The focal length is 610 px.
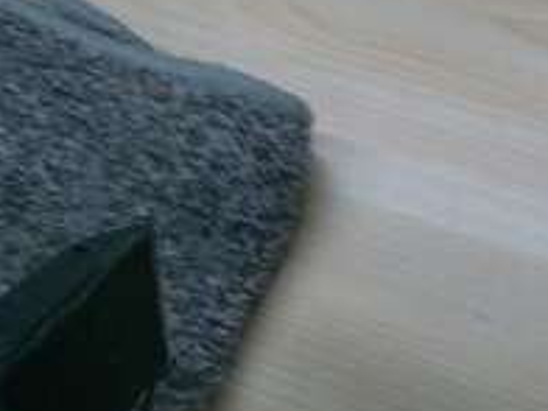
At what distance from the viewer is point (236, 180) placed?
13.5 centimetres

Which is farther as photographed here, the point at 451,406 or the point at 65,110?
the point at 65,110

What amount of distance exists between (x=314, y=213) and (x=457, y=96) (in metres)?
0.05

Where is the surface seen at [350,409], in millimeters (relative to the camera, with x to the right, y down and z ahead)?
(16, 42, 123)

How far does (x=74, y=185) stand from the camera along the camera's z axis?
137 millimetres

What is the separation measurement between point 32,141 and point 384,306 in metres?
0.09

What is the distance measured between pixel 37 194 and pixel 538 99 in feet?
0.40

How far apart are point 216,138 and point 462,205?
5.9 cm

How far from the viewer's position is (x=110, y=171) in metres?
0.14

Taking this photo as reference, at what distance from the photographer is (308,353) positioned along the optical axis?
131mm

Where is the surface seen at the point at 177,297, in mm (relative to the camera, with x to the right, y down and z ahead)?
(-19, 19, 129)

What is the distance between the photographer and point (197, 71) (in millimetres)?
142

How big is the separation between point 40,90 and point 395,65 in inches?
3.50

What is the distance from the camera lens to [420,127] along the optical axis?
0.506 ft

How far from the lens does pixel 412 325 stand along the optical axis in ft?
0.42

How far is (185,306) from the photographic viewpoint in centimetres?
13.0

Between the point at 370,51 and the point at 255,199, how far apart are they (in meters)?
0.06

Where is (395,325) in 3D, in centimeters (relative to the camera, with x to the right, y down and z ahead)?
(2.7, 2.6, 12.9)

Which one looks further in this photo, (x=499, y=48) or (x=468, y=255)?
(x=499, y=48)

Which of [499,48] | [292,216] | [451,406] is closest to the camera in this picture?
[451,406]

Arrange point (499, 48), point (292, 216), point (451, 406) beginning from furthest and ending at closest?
point (499, 48), point (292, 216), point (451, 406)

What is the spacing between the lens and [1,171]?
0.490 feet

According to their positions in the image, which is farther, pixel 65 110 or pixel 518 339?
pixel 65 110
